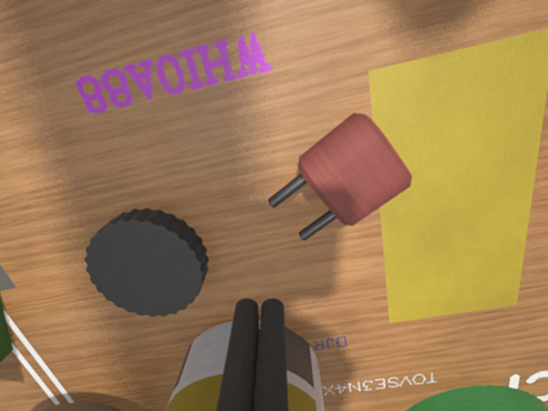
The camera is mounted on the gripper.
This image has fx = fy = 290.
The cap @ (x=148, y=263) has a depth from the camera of 12.4 centimetres.
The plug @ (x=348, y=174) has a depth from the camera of 9.4 centimetres.
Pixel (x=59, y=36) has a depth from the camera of 10.1 centimetres.
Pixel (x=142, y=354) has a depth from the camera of 16.2 centimetres.
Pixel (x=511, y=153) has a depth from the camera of 11.3 centimetres.
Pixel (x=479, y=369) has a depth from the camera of 16.1 centimetres.
